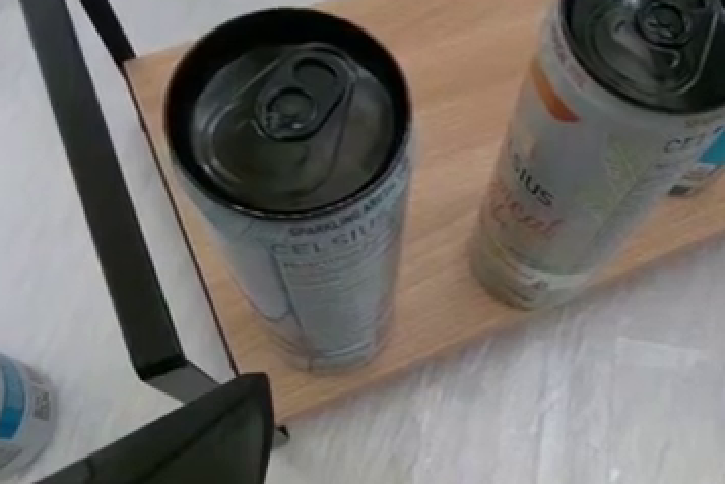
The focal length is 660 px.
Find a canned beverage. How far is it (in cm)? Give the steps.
Position in the image: (289, 92)
Opposite edges: (187, 190), (407, 190)
Size in pixels = 407 - 187 = 220 px
Physical size ≈ 4.8 cm
Depth = focal length * physical size / size in pixels = 660 * 4.8 / 220 = 14.4 cm
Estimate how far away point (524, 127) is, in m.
0.201
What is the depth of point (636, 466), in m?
0.328
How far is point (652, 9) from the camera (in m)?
0.166
